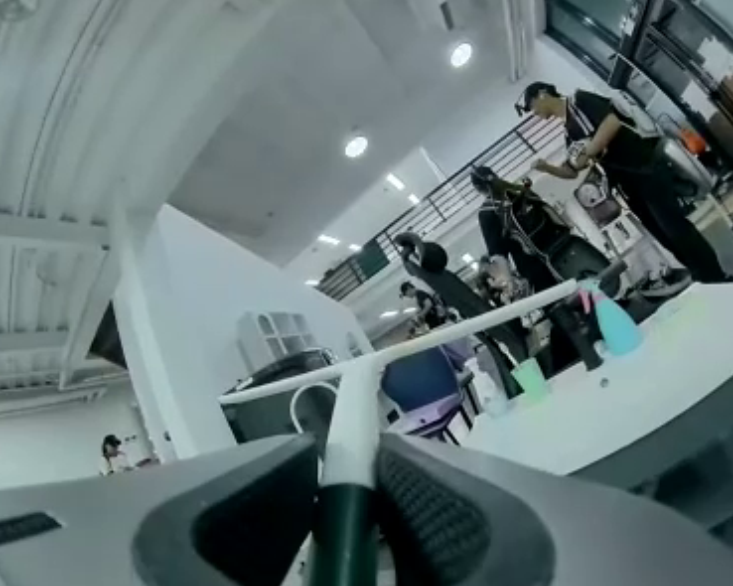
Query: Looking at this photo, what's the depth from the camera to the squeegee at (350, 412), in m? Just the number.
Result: 0.122
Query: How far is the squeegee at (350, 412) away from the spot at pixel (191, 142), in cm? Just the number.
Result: 192.3
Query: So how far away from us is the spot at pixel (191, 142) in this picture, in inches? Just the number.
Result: 58.1
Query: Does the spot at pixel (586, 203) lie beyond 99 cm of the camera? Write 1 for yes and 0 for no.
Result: 1
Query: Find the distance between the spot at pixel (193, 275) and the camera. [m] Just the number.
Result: 2.921
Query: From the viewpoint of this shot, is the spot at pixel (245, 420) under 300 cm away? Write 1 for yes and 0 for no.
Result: 1
